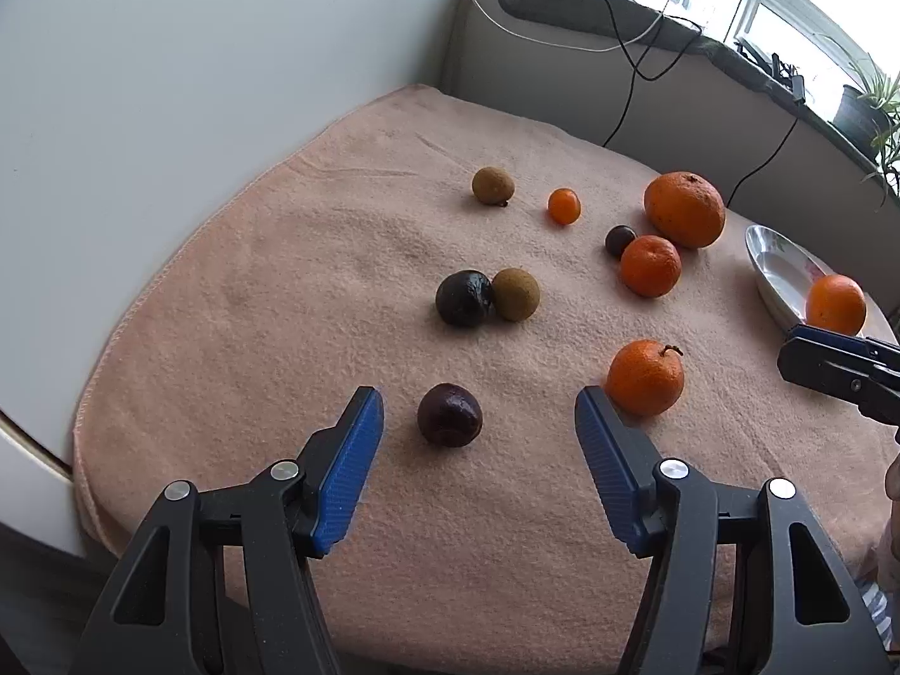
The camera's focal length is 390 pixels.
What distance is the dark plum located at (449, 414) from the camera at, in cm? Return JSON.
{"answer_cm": 13.4}
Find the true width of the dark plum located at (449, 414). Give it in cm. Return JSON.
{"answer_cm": 2.4}
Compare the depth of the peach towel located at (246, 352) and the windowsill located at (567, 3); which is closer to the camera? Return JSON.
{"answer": "peach towel"}
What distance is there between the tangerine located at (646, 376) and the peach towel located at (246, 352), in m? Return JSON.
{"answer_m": 0.173}
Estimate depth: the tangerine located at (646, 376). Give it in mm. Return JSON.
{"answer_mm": 157}
